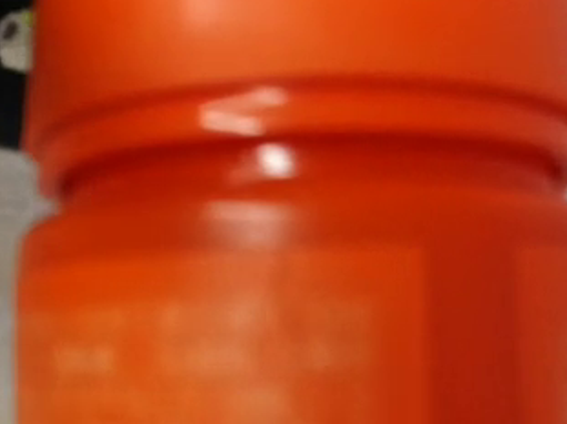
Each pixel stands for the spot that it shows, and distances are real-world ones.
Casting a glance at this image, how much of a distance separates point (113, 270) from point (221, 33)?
0.017 metres

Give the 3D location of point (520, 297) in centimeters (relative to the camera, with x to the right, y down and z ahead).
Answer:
(1.6, 0.6, 6.0)

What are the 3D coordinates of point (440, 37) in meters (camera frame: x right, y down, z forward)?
(0.010, -0.012, 0.061)

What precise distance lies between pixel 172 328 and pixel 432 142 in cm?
2.1

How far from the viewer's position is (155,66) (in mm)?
63

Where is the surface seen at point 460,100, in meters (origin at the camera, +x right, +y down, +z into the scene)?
(0.012, -0.008, 0.062)

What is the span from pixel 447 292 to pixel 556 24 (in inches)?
0.97

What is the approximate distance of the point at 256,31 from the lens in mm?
60

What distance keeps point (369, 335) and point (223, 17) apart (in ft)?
0.075

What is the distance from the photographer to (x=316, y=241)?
57 millimetres

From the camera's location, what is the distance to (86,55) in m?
0.067

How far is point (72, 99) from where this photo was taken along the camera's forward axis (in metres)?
0.067

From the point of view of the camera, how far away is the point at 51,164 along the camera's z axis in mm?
72

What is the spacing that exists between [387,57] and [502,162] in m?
0.013

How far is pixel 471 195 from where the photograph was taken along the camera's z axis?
0.198 feet

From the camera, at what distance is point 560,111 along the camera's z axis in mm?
68

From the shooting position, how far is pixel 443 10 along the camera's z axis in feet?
0.202
